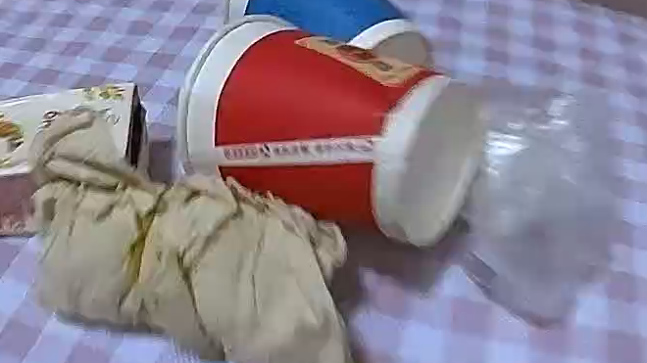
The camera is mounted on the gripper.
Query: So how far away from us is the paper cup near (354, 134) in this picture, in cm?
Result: about 16.4 cm
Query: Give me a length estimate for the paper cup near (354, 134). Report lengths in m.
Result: about 0.098 m
